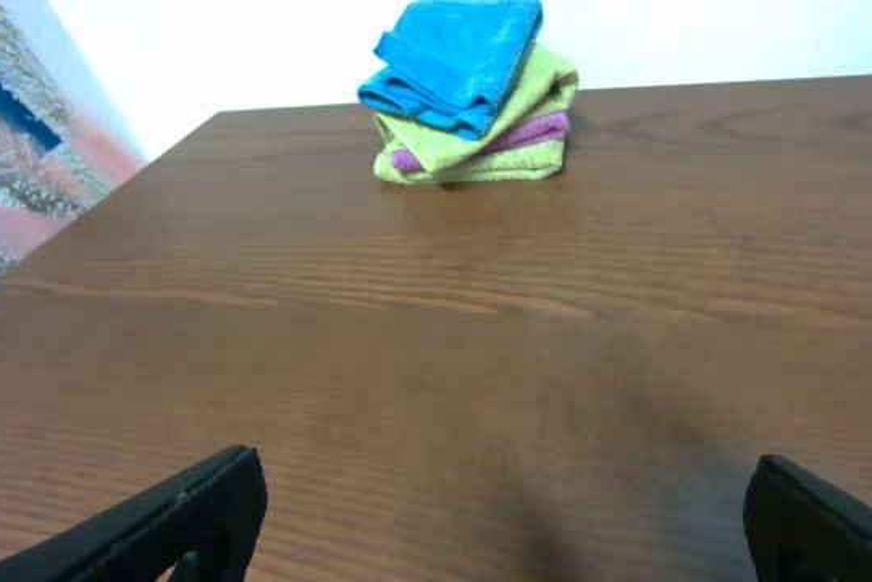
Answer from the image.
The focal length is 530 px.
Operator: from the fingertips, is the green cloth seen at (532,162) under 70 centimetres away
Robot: yep
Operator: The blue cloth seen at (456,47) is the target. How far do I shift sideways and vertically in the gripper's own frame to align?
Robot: left 3.9 centimetres, then up 6.3 centimetres
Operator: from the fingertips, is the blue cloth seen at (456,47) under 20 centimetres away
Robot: nope
